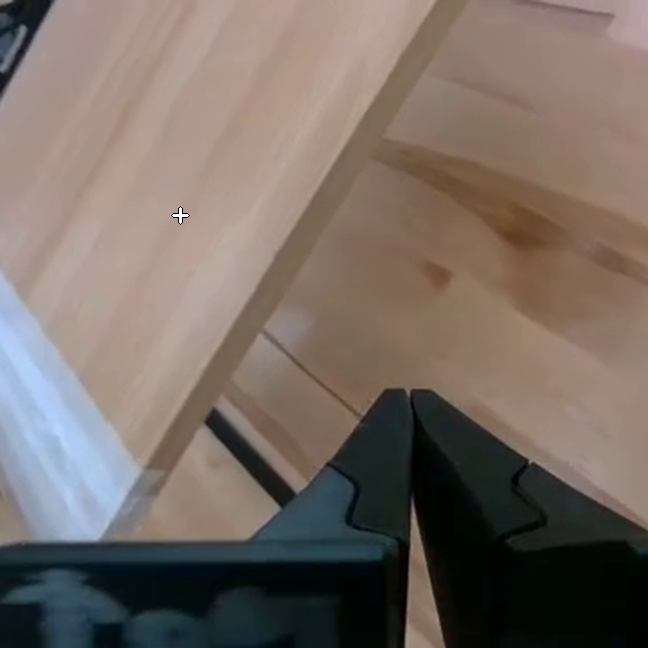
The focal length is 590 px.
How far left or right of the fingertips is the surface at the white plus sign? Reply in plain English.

It's 2.6 in left.

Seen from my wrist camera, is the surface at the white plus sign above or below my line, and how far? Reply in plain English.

0.9 in up in the wrist view.

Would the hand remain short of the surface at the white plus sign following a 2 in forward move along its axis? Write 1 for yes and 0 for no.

1

